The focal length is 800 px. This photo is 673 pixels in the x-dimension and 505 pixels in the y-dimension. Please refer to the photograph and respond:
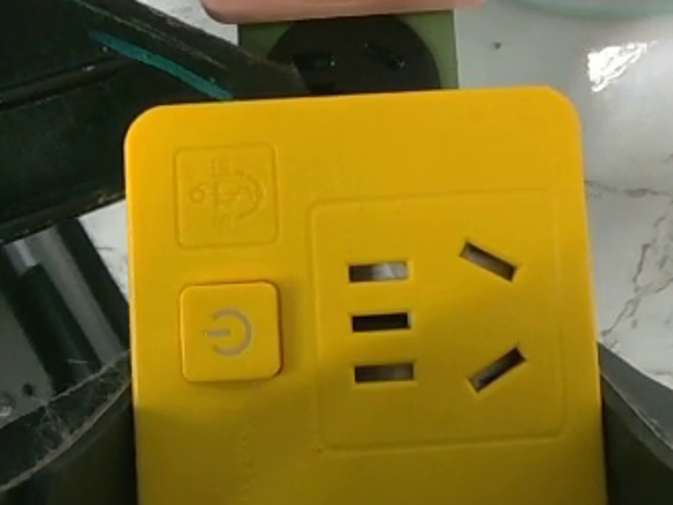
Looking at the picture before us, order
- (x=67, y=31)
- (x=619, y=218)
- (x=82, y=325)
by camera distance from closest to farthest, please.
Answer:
1. (x=67, y=31)
2. (x=619, y=218)
3. (x=82, y=325)

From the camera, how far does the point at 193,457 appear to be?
100 millimetres

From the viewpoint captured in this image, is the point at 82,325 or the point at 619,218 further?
the point at 82,325

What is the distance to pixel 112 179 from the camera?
0.505 ft

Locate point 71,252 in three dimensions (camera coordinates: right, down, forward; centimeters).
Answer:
(-10.7, 0.0, 32.9)

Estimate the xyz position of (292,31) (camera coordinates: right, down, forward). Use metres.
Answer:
(-0.009, -0.044, 0.157)

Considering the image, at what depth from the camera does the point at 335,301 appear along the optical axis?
100mm

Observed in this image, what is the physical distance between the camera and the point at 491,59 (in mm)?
217

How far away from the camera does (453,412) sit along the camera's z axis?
98 mm

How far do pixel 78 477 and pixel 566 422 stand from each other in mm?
57

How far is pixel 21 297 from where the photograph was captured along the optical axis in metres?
0.331

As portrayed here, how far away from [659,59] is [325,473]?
147mm

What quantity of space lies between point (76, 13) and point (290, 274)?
3.03 inches

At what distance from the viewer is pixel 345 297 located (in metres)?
0.100

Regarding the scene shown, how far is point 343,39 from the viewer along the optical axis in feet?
0.512

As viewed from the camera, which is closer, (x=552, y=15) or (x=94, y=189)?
(x=94, y=189)

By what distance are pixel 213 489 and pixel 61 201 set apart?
74 mm

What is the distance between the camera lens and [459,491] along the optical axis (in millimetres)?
98

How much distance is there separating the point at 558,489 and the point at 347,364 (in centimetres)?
3.0

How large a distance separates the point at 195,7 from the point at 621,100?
147 mm

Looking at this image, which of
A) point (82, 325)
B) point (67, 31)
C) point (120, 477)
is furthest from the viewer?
point (82, 325)

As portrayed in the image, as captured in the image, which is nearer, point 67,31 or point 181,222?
point 181,222

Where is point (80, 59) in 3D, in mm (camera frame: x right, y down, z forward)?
(-47, -36, 148)
